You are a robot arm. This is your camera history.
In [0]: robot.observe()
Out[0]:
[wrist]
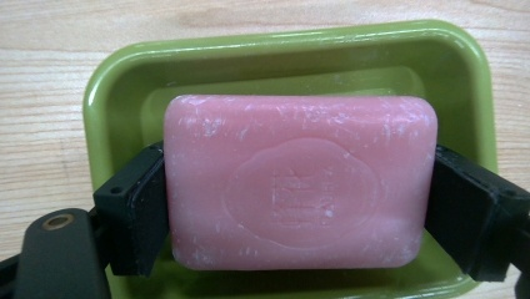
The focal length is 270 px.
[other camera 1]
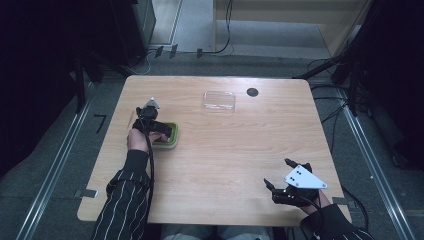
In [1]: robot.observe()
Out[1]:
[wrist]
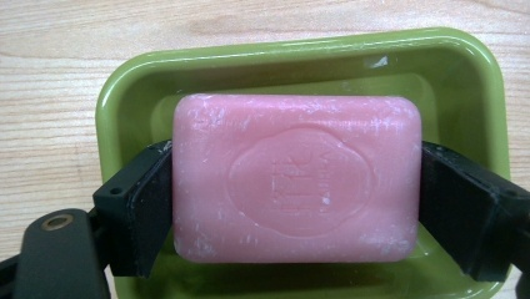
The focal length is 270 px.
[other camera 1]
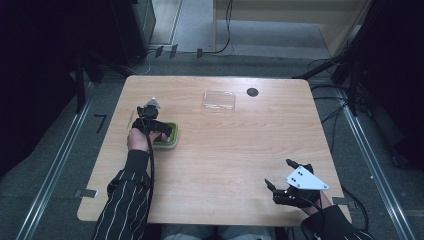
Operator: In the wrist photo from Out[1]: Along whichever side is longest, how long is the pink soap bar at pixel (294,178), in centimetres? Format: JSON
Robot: {"value_cm": 6.9}
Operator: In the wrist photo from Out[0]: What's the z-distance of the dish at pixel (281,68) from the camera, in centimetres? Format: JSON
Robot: {"value_cm": 9.6}
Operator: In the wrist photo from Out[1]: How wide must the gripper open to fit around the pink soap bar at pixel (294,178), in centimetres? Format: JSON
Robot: {"value_cm": 4.6}
